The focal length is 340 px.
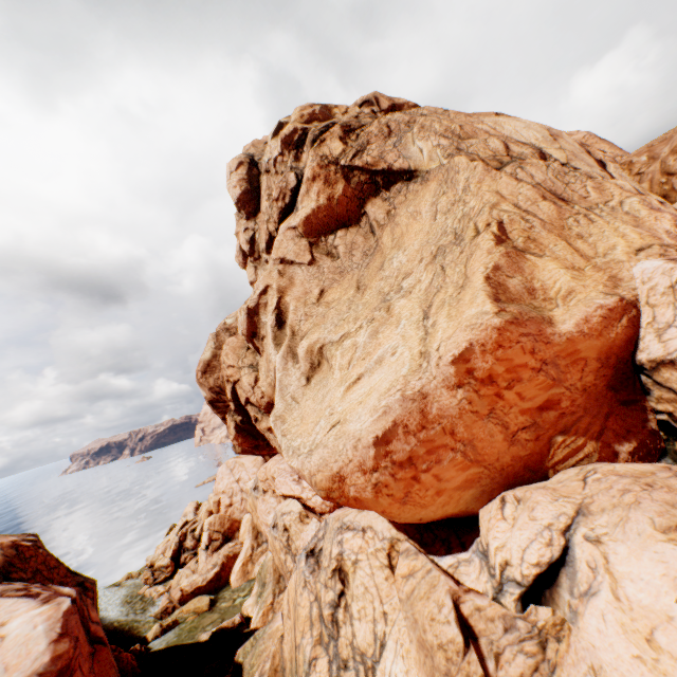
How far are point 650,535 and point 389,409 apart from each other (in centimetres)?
563

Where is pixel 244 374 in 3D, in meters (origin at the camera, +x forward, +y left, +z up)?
(17.88, 4.94, -1.93)

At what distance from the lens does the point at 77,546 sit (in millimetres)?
63625

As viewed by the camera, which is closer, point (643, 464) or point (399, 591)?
point (643, 464)

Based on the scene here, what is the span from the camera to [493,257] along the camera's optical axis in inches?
418

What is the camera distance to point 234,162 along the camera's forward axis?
20.7 metres

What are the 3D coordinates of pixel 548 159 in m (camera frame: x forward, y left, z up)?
(16.31, -10.12, 8.64)

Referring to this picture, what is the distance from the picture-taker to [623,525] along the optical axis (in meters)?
6.70

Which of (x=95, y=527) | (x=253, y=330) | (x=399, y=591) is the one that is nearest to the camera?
(x=399, y=591)

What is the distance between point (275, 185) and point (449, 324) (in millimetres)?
13621

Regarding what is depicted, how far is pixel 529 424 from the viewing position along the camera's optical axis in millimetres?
9945

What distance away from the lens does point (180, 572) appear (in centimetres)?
3734

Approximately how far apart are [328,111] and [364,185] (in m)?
7.90

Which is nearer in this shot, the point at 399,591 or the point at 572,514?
the point at 572,514

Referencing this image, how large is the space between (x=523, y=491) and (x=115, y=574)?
193 ft

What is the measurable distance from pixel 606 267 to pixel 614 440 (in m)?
5.37

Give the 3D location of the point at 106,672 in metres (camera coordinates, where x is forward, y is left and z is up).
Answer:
(14.97, 10.27, -14.76)

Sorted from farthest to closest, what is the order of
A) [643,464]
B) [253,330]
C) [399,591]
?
[253,330], [399,591], [643,464]

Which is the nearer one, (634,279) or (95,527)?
(634,279)

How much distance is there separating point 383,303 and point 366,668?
441 inches

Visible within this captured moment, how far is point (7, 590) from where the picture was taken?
1440 centimetres

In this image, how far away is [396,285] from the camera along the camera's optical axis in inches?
516

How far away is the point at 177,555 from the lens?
136 feet
